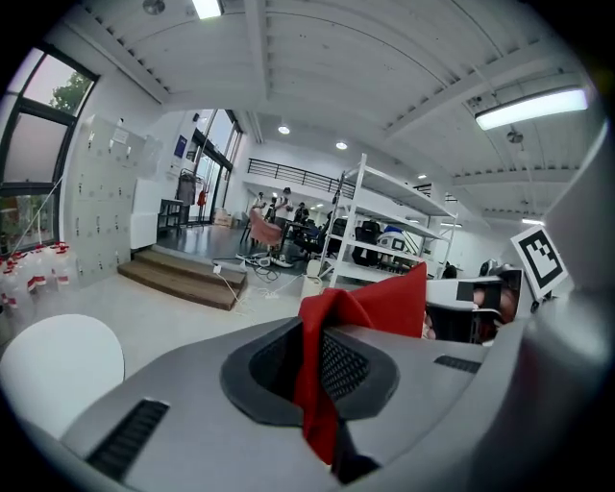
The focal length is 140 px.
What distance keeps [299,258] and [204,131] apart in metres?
4.533

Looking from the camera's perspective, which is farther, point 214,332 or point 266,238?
point 266,238

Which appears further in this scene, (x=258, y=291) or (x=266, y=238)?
(x=266, y=238)

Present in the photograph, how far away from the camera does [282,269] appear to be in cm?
217.7

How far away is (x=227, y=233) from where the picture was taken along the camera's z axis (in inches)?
155.51

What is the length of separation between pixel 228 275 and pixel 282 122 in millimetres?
6620

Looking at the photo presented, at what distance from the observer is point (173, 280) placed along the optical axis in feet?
4.596

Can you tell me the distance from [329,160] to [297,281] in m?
6.866

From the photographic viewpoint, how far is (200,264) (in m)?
1.822

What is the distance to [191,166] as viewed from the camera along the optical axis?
3.041m

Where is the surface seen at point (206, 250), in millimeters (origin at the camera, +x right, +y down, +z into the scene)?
(-1641, 21, 2220)

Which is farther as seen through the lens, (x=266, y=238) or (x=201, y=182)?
(x=201, y=182)

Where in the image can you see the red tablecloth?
[311, 354]

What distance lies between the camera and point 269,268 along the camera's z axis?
6.851 feet

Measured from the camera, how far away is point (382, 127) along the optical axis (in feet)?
5.547

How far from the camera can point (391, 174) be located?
19.459 ft

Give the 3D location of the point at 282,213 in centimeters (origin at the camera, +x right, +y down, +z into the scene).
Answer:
(-45.4, -83.9, 336.7)

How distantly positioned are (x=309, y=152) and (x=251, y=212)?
19.232ft
